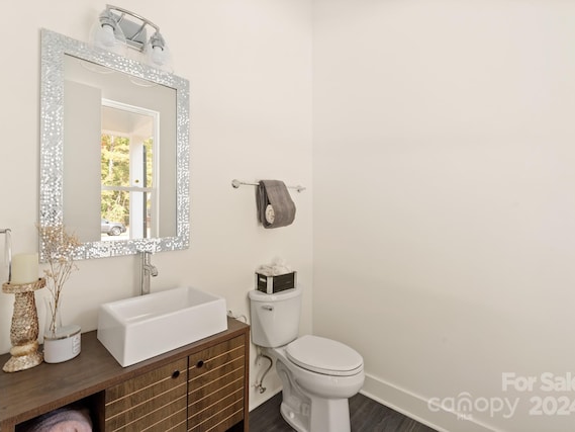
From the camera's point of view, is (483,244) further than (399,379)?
No

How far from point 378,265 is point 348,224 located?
361mm

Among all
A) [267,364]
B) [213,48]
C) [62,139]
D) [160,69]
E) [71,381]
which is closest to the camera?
[71,381]

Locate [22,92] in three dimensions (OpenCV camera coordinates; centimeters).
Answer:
(-99, -46, 107)

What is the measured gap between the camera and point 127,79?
135 cm

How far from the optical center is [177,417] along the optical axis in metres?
1.10

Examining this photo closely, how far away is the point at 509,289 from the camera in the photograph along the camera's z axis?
1.56 m

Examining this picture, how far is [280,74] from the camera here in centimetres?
210

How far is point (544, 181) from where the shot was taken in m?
1.47

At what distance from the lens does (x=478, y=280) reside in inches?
64.9

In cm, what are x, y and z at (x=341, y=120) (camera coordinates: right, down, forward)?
(40, -71, 220)

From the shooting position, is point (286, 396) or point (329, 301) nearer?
point (286, 396)

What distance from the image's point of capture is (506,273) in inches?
61.6

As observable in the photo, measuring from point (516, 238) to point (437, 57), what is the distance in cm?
113

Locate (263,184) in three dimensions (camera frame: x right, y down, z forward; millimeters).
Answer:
(-158, -202, 1887)

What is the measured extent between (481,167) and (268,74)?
145 cm

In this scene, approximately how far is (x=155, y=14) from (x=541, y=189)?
82.1 inches

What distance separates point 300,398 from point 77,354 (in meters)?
1.28

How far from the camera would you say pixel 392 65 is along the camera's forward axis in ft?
6.41

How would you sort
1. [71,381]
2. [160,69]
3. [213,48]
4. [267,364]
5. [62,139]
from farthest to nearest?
[267,364], [213,48], [160,69], [62,139], [71,381]

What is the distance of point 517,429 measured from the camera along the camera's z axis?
1548mm

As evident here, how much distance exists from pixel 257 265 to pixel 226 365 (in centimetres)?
77

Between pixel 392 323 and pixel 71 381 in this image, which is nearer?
pixel 71 381
